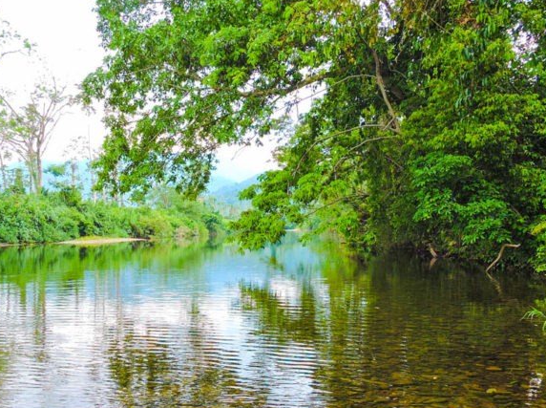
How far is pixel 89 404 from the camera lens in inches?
178

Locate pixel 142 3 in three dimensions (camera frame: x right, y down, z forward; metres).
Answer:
(-4.59, -7.04, 17.24)

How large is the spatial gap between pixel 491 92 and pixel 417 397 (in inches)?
375

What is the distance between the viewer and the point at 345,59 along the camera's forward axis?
575 inches

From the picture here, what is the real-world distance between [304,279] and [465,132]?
22.1ft

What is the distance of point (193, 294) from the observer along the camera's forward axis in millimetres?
12105

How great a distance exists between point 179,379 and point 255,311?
4.60 meters

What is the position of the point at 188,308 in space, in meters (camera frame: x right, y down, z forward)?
(-1.78, 2.19, 10.12)

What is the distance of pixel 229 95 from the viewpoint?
13725 millimetres

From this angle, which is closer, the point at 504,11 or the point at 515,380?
the point at 515,380

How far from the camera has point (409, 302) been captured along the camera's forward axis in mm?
10483

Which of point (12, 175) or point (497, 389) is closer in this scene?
point (497, 389)

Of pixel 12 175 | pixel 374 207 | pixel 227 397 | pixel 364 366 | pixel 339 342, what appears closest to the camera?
pixel 227 397

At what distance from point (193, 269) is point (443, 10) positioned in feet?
41.6

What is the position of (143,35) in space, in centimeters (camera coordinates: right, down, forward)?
(-346, -448, 1307)

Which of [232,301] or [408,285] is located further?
[408,285]

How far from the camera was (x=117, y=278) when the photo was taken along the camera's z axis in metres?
15.6

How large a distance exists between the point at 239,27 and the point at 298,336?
9044mm

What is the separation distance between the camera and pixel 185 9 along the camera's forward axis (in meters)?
16.4

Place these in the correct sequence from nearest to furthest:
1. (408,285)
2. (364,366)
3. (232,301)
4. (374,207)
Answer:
(364,366), (232,301), (408,285), (374,207)

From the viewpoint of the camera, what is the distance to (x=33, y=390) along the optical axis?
492cm

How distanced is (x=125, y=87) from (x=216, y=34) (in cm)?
373

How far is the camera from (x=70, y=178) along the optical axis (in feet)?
197
